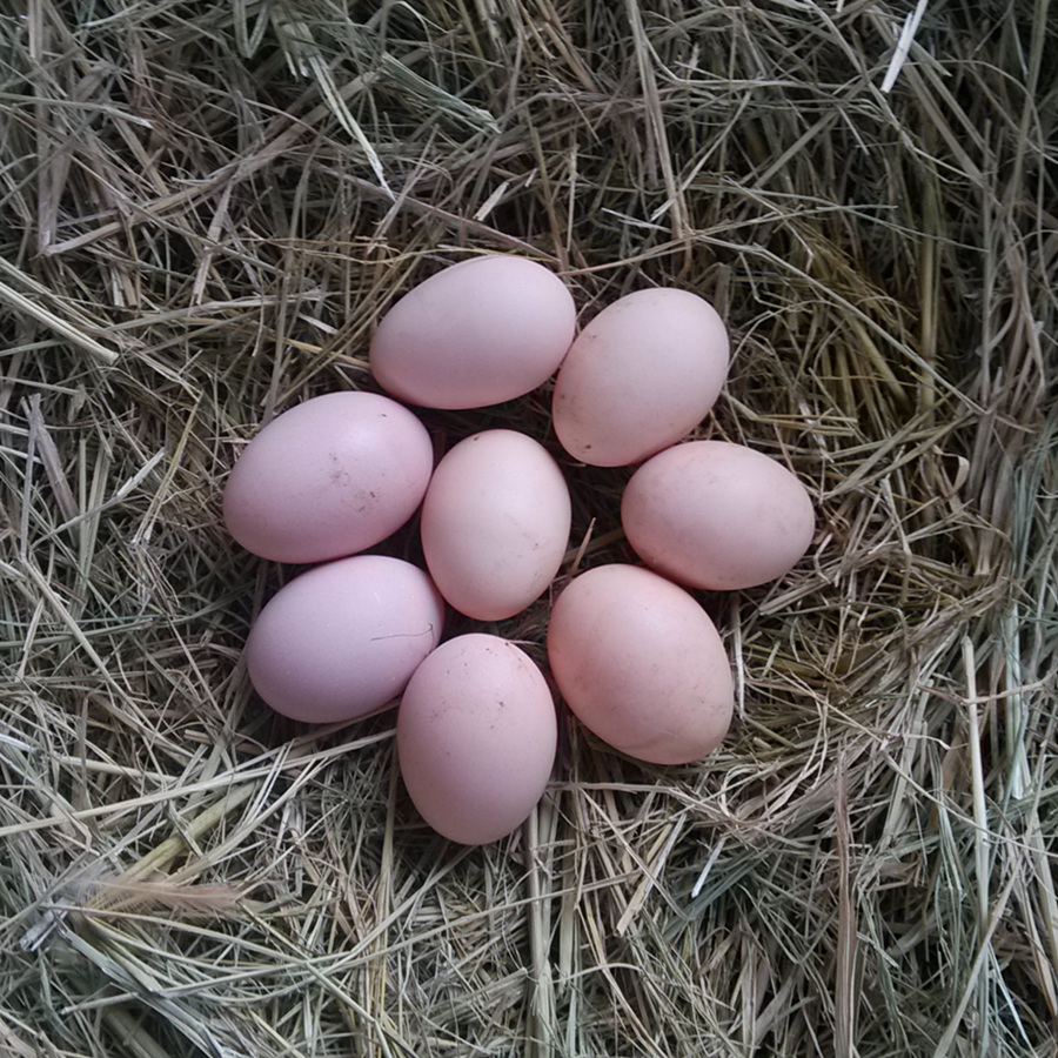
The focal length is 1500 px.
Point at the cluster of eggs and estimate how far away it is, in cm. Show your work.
Pixel: (510, 537)
Edge pixels: (308, 721), (727, 340)
Span in the image = sqrt((727 - 308)**2 + (721 - 340)**2) = 566 px
True span ~ 15.1 cm
Depth = focal length * true span / span in the image = 1500 * 15.1 / 566 = 40.0 cm
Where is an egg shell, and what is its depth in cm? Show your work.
Pixel: (475, 738)
Edge pixels: (470, 844), (482, 633)
Span in the image = sqrt((482 - 470)**2 + (844 - 633)**2) = 211 px
True span ~ 5.5 cm
Depth = focal length * true span / span in the image = 1500 * 5.5 / 211 = 39.1 cm
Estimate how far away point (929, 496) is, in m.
0.42
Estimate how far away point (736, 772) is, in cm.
41.6
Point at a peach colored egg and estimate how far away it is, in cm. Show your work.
Pixel: (329, 479)
Edge pixels: (228, 528), (426, 432)
Span in the image = sqrt((426 - 228)**2 + (528 - 432)**2) = 220 px
True span ~ 5.8 cm
Depth = focal length * true span / span in the image = 1500 * 5.8 / 220 = 39.5 cm
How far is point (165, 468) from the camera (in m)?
0.42
